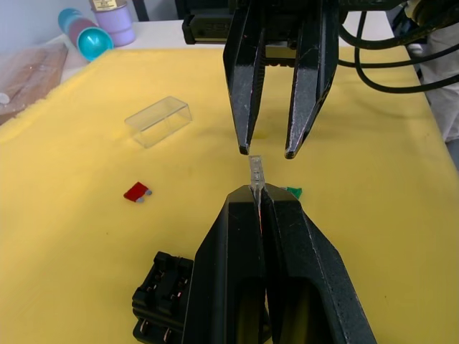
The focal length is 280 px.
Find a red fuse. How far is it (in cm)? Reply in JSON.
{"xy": [136, 193], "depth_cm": 24.9}
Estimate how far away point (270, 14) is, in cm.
12.2
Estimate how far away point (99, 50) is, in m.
0.573
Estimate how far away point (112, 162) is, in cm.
29.0
